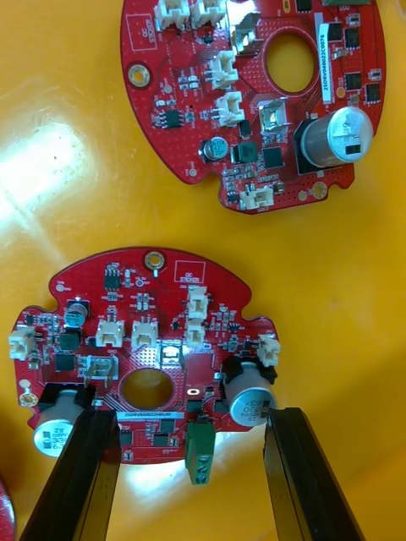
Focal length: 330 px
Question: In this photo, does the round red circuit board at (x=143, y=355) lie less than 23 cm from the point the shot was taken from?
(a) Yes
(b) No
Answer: (a)

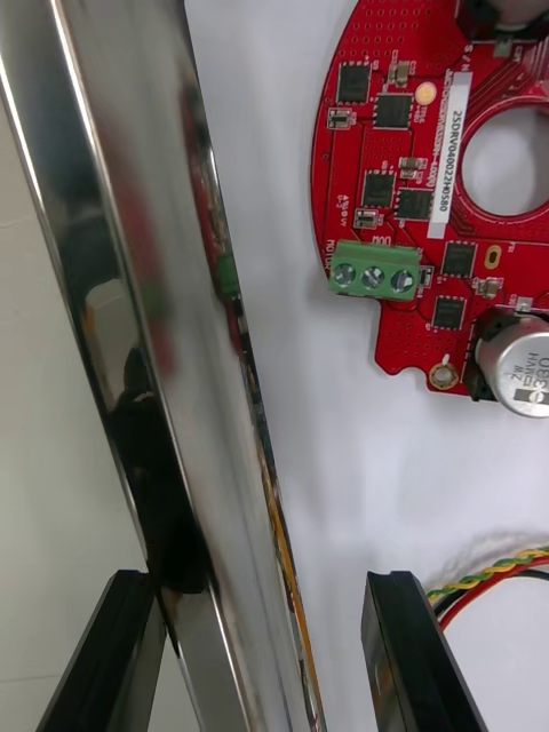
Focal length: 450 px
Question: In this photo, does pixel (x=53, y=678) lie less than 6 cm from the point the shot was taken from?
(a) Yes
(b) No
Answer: (b)

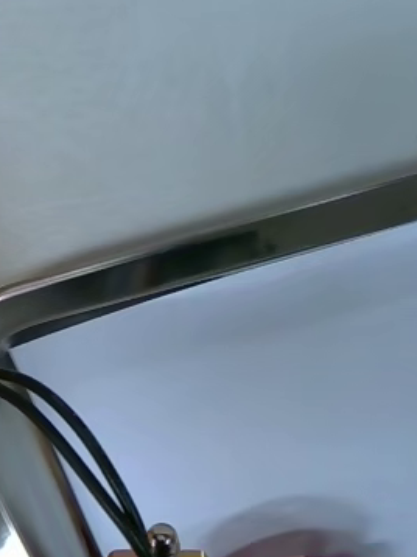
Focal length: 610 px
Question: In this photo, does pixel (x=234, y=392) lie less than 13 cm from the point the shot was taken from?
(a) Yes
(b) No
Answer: (b)

